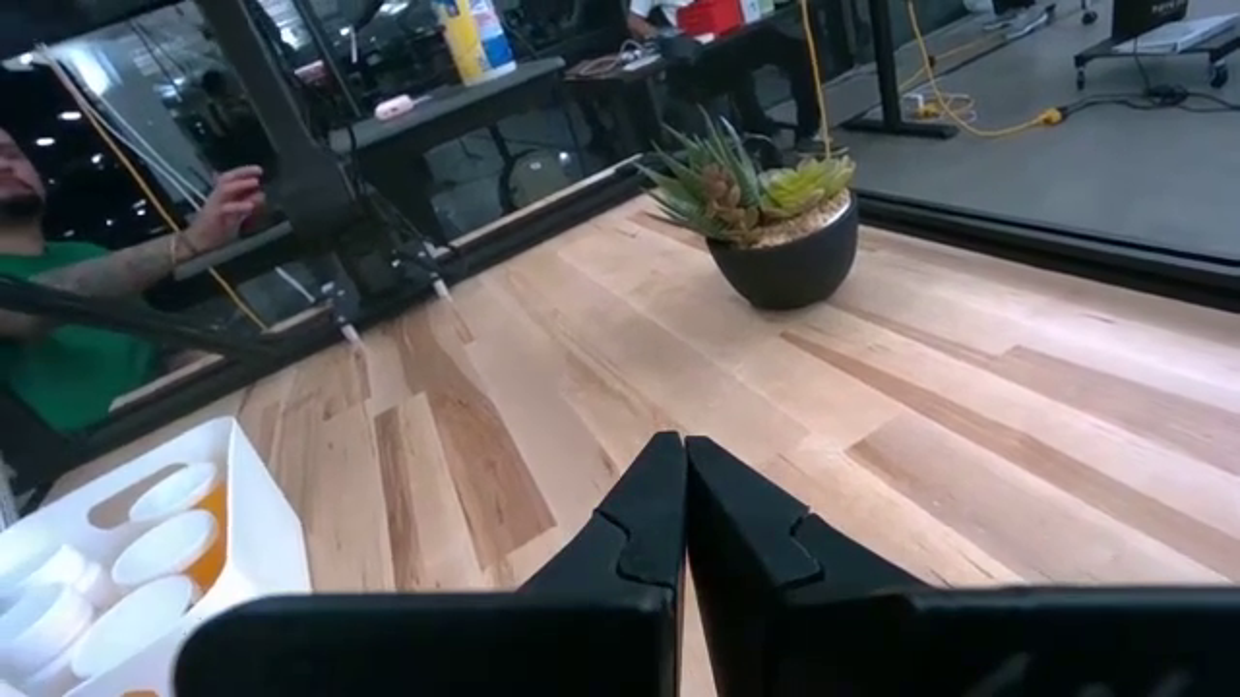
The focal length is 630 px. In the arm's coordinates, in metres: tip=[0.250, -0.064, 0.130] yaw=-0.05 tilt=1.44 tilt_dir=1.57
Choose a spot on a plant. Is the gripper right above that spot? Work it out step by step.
Plant: at (764, 210)
Spot straight below the gripper: below the image
Offset right in the image ≈ 0.054 m
Offset up in the image ≈ 0.314 m
Image right, in the arm's axes = (cos(yaw), sin(yaw)) = (cos(-0.05), sin(-0.05)) = (0.999, -0.050)
Image up, in the arm's axes = (-sin(yaw), cos(yaw)) = (0.050, 0.999)
Move = offset right * image right + offset up * image up = 0.054 * (0.999, -0.050) + 0.314 * (0.050, 0.999) = (0.070, 0.311) m
Goal = tip + move = (0.250, -0.064) + (0.070, 0.311) = (0.320, 0.247) m
Length of the move = sqrt(0.070^2 + 0.311^2) = 0.319 m
Lined up (within 0.02 m)? 0.319 >= 0.02, so no
